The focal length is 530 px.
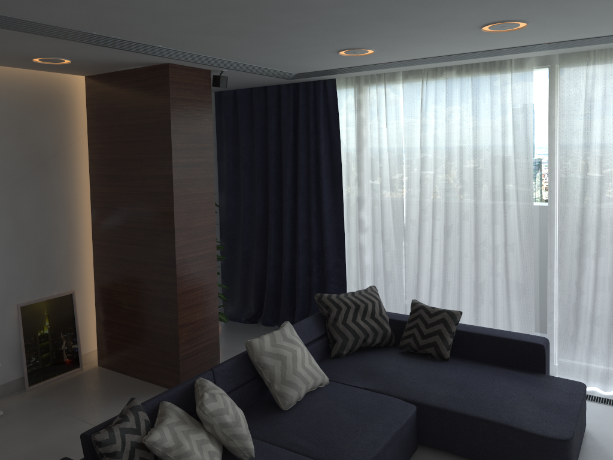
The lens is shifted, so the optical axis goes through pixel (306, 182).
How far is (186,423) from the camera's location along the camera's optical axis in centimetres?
257

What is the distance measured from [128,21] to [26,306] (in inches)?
108

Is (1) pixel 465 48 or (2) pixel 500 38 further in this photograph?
(1) pixel 465 48

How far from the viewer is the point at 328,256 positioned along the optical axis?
5.22 meters

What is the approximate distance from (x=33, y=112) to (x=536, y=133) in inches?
161

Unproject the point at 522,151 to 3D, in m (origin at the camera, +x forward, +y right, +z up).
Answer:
(4.27, 1.75, 0.25)

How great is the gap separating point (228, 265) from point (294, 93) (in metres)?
2.06

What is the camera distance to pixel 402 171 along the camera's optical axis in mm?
4822

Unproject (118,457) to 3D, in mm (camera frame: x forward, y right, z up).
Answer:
(2239, -797, -1162)

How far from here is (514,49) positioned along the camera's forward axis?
3.72m

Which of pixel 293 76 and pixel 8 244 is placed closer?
pixel 8 244

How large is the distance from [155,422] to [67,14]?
2.02 metres

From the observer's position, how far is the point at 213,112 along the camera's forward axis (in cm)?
589

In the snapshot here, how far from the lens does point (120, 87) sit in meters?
4.32

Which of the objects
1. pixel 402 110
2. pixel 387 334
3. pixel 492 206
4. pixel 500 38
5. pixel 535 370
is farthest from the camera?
pixel 402 110

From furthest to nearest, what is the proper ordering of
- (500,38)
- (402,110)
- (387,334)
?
(402,110) → (387,334) → (500,38)

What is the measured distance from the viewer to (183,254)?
13.6 ft

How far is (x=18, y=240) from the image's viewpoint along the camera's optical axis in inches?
166

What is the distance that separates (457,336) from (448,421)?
2.93 feet

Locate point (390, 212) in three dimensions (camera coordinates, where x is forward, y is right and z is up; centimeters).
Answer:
(495, 78, -28)

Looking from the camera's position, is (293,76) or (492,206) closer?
(492,206)

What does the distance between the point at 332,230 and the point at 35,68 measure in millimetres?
2939

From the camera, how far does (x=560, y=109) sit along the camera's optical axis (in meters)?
4.04
